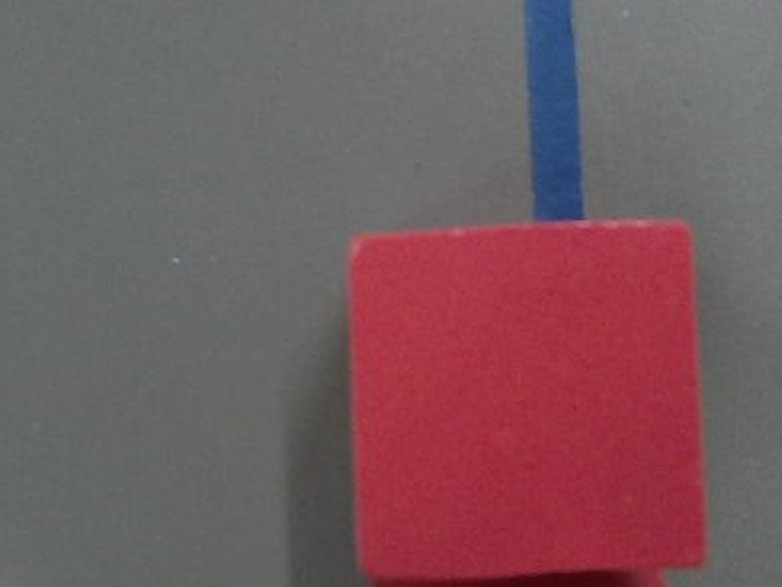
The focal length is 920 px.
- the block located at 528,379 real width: 0.049 metres.
